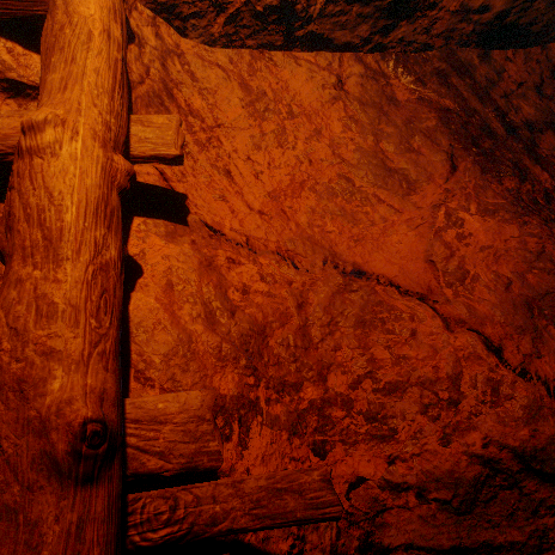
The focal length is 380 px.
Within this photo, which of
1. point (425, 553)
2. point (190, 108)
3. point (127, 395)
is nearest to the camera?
point (127, 395)

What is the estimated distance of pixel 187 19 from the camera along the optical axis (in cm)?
262

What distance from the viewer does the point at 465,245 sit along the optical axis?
7.69ft

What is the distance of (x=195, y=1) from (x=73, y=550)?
9.64ft

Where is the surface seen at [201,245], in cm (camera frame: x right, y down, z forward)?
(-39, -15, 193)

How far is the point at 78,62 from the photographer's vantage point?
147 cm

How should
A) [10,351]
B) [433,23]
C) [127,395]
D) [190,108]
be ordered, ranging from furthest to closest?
[433,23], [190,108], [127,395], [10,351]

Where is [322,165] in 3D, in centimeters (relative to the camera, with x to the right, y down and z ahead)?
(28, -73, 265)

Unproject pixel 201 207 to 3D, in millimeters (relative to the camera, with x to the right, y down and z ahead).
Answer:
(-440, -389, 2182)

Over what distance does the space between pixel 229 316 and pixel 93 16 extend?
4.48ft

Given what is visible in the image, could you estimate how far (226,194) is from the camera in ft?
7.73

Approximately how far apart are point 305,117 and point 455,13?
1301 millimetres

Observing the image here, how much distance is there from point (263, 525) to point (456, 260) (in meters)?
1.78

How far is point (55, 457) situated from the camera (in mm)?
813

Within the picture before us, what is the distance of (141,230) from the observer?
182 centimetres

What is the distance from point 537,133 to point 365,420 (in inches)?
101

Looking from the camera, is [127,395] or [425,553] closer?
[127,395]

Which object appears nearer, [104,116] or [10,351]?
[10,351]

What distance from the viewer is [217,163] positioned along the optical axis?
246cm

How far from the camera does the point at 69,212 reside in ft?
3.70

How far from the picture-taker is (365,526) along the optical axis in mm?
1614

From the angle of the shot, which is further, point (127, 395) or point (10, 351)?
point (127, 395)

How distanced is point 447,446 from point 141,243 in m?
1.70
